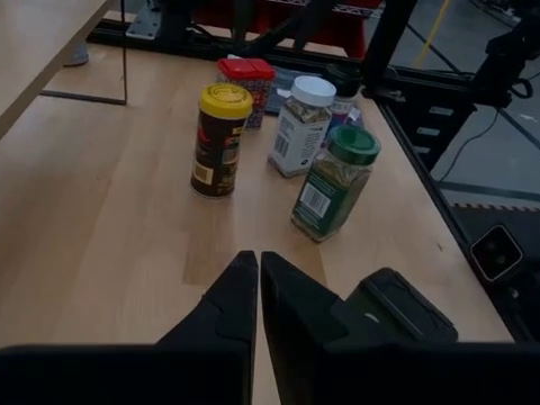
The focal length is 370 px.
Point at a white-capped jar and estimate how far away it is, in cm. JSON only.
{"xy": [302, 109], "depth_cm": 37.8}
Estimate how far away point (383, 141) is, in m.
0.53
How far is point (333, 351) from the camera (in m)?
0.06
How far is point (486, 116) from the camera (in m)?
2.62
